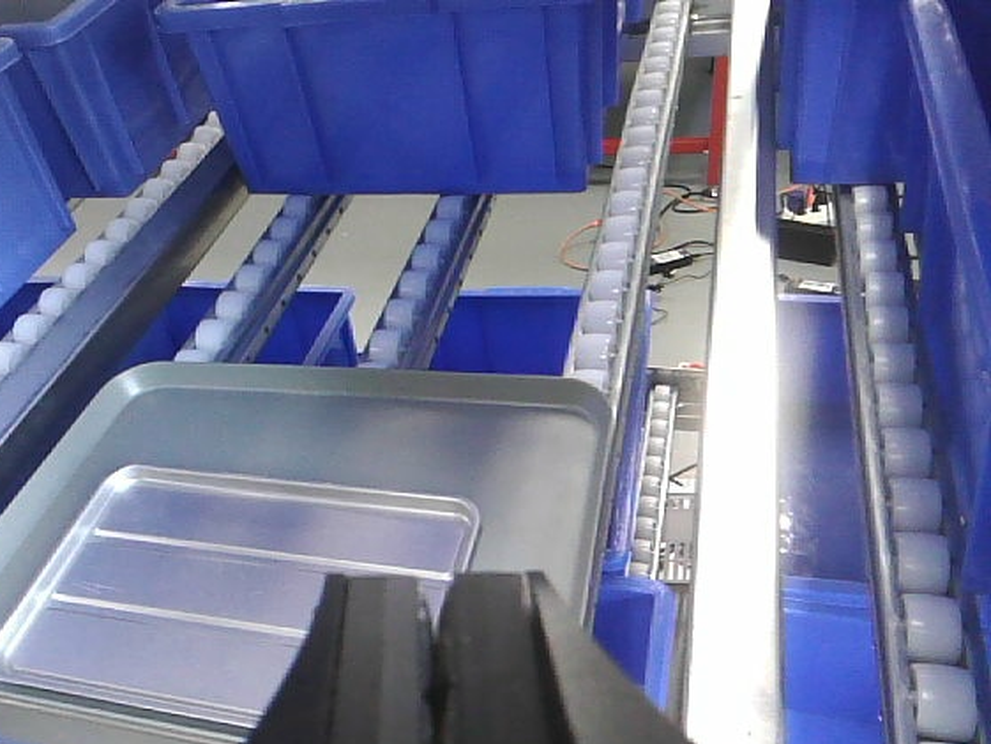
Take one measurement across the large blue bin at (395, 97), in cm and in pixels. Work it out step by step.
Physical span ≈ 31.1 cm
Endpoints: (214, 97), (601, 97)
Span in the image = 601 - 214 = 387 px
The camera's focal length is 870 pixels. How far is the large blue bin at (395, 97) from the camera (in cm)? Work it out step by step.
Depth = focal length · physical span / span in the image = 870 · 31.1 / 387 = 69.9 cm
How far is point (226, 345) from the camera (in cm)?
63.3
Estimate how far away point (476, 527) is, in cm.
46.1
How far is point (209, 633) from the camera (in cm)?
44.0
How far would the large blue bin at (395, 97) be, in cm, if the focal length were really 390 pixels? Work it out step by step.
Depth = focal length · physical span / span in the image = 390 · 31.1 / 387 = 31.3 cm
